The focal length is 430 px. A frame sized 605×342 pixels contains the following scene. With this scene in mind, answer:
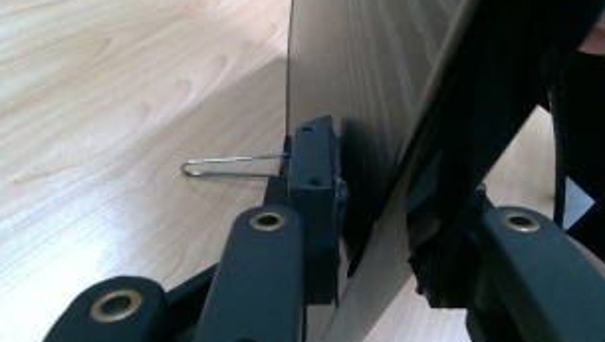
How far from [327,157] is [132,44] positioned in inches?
11.50

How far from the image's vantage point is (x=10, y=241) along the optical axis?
0.23 meters

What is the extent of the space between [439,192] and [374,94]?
2.8 centimetres

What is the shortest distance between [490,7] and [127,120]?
0.943 ft

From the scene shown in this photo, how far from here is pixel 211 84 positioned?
34.7 centimetres

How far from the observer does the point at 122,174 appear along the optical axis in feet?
0.90

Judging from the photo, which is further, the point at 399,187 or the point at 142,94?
the point at 142,94

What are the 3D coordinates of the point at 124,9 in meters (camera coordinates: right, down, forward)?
(-0.147, -0.133, 0.354)

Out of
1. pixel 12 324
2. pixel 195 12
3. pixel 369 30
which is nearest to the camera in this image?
pixel 369 30

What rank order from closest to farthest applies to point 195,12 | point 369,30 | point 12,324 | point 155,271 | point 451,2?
point 451,2 < point 369,30 < point 12,324 < point 155,271 < point 195,12

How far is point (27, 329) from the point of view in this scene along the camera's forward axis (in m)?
0.21

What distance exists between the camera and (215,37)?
14.99 inches

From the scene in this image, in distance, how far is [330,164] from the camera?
0.312ft

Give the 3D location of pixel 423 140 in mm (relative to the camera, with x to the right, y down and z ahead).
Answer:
(18, -5, 64)

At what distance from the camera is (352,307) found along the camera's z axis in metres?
0.10

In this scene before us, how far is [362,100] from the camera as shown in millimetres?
98

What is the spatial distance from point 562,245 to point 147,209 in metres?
0.24

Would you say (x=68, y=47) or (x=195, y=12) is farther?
(x=195, y=12)

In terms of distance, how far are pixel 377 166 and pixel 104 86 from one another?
277 millimetres

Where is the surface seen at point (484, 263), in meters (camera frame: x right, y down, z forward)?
(0.031, 0.016, 0.073)

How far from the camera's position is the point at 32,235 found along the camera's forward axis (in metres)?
0.24

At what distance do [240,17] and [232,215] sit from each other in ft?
0.70

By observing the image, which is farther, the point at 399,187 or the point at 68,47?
the point at 68,47
